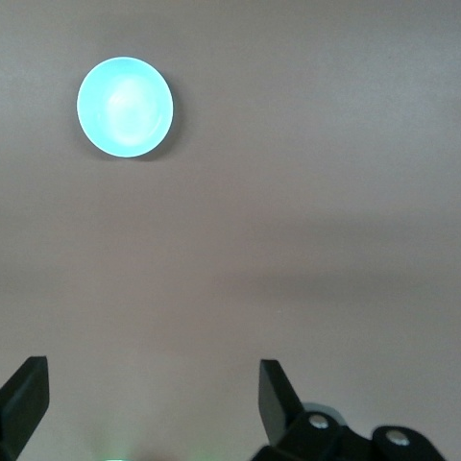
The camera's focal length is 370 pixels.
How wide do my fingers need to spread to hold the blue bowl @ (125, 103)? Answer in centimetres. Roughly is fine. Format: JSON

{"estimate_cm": 12}

